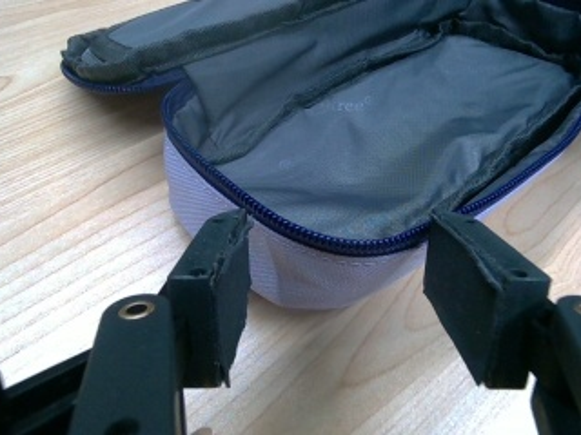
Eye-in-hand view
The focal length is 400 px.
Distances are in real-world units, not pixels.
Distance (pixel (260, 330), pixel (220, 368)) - 63 millimeters
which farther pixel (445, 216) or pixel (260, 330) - pixel (260, 330)
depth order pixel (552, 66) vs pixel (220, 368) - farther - pixel (552, 66)
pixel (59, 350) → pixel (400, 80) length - 196 millimeters
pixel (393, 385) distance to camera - 129 millimeters
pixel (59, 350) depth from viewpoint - 129 millimeters
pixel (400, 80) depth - 210 millimeters
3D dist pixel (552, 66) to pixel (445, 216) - 179 millimeters
